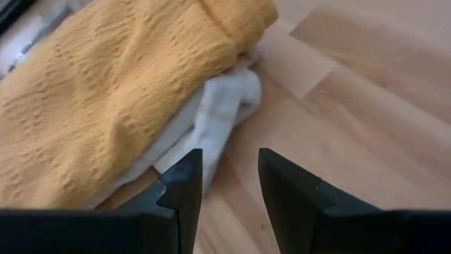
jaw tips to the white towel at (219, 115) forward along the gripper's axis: 5.3 centimetres
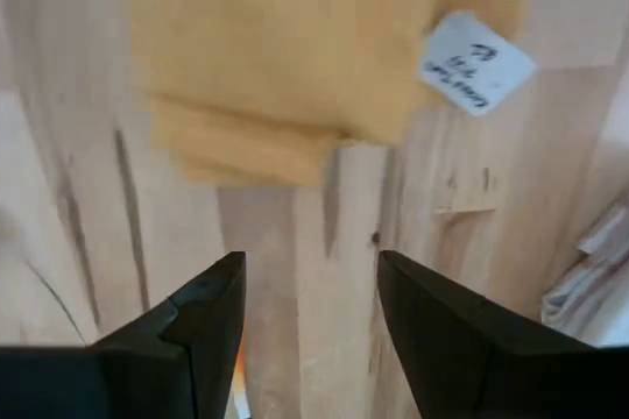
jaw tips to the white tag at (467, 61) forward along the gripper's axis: 10.5 centimetres
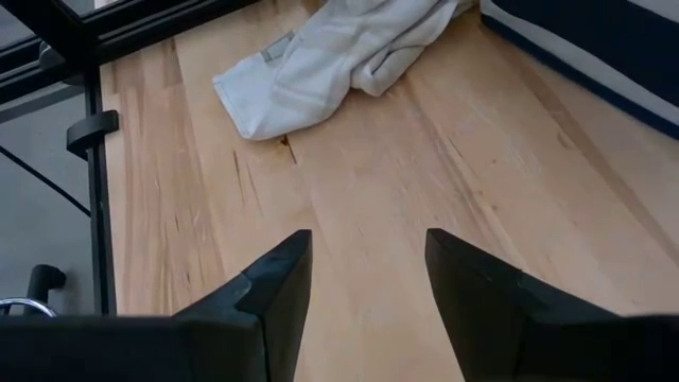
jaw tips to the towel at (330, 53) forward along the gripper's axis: 24.3 centimetres
